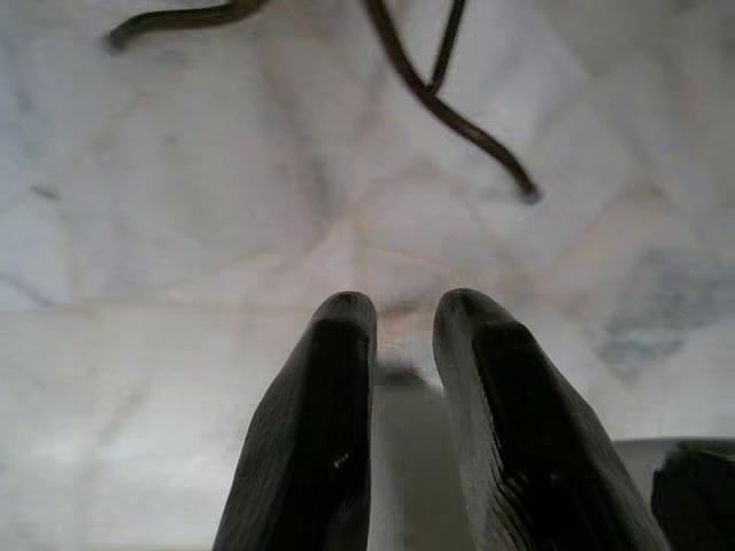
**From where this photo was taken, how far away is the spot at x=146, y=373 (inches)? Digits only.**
24.9

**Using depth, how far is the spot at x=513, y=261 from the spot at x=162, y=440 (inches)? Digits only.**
22.4

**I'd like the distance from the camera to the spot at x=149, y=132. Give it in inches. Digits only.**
28.3

